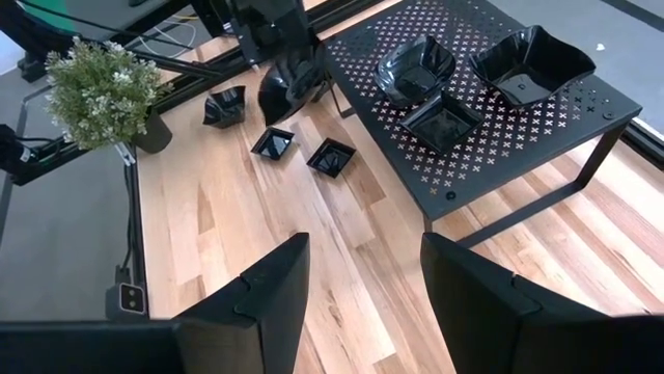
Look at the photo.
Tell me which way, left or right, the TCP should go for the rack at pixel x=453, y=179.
right

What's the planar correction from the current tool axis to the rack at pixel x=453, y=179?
right by 4.0 inches; down by 2.0 inches

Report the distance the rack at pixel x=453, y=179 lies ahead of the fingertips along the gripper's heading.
8.4 inches

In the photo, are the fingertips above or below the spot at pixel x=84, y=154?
below

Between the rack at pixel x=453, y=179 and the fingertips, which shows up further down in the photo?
the fingertips

